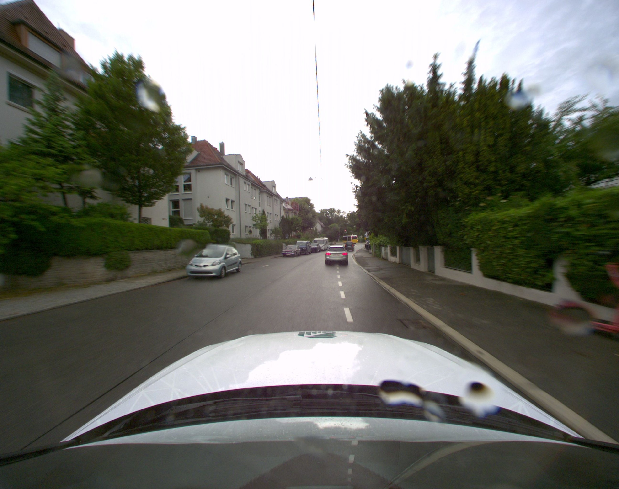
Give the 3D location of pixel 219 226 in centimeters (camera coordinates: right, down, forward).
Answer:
(-852, -147, 2085)

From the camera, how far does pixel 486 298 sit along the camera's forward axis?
5.67 metres

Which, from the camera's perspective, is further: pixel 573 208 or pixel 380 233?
pixel 380 233

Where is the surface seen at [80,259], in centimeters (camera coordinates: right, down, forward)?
(-918, 64, 912)

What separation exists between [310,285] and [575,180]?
8.77 m

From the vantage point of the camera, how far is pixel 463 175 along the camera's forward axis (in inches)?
280

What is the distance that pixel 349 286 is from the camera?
8570 millimetres

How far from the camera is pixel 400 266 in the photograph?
1423cm

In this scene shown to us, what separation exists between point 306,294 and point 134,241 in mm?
8534

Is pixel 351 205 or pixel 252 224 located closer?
pixel 351 205

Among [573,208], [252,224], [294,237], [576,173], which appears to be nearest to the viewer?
[573,208]

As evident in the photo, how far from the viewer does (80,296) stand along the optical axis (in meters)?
6.91

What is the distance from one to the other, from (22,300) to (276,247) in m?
25.3

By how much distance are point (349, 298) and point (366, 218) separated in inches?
258

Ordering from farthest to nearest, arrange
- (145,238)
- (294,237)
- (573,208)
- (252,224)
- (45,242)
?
(294,237) > (252,224) > (145,238) > (45,242) > (573,208)

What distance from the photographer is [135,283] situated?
29.4 feet

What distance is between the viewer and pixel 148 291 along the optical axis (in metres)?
7.75

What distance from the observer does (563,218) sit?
424 cm

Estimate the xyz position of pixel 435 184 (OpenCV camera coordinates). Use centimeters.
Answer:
(418, -199, 793)

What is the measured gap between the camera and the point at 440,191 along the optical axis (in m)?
8.19

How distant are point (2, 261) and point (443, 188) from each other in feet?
52.5

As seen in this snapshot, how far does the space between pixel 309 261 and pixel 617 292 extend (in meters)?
18.9
